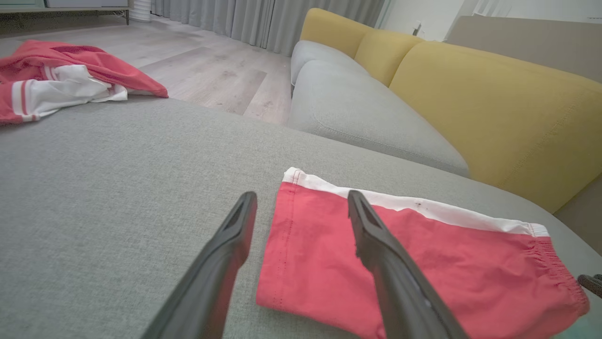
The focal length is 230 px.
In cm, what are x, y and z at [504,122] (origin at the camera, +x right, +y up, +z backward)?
(64.0, 17.9, -69.8)

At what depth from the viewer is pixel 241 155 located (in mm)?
303

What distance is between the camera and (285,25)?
3166mm

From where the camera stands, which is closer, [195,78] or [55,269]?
[55,269]

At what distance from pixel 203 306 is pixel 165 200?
0.19 meters

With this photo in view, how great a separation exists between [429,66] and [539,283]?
125.2 cm

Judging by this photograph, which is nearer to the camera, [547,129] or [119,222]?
[119,222]

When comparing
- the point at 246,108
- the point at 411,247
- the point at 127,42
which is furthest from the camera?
the point at 127,42

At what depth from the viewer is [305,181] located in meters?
0.27

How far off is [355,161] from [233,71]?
191.7cm

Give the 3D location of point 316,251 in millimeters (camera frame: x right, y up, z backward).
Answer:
(13, -63, -203)

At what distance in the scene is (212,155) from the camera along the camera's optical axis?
0.29 m

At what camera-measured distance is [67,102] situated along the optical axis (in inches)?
11.82

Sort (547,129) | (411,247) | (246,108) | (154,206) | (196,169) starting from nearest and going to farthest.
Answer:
(154,206) → (411,247) → (196,169) → (547,129) → (246,108)

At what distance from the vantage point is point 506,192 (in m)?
0.53

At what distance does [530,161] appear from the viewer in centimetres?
63.1

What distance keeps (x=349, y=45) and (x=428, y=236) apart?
2783 mm

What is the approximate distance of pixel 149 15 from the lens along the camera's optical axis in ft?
8.28

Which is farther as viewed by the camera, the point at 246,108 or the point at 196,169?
the point at 246,108

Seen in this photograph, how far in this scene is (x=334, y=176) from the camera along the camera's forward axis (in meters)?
0.32

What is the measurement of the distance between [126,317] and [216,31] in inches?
154.61

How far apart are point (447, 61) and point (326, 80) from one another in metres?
0.60

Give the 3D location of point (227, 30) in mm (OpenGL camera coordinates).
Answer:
(-1046, 2113, -3198)
